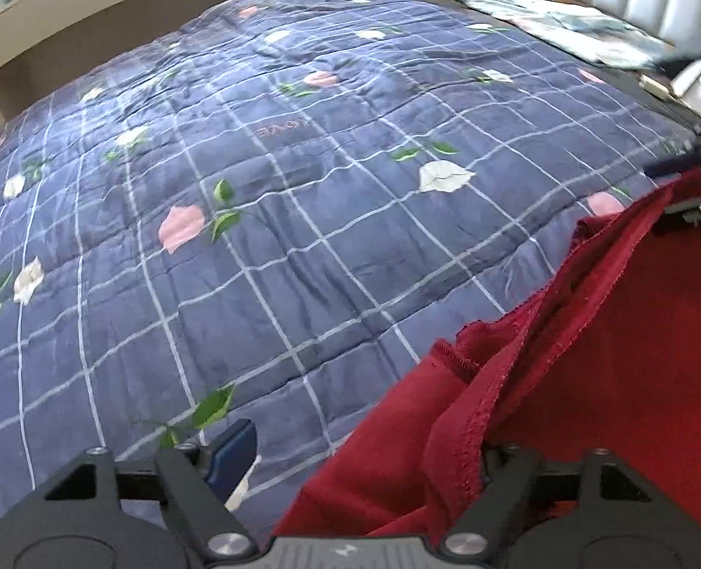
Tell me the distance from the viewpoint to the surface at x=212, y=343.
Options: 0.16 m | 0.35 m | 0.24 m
0.24 m
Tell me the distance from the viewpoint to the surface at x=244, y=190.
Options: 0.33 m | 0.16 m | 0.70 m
0.33 m
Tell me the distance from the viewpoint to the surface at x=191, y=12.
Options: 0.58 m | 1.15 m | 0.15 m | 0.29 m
1.15 m
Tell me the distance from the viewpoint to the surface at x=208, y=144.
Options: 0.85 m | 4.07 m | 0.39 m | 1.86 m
0.39 m
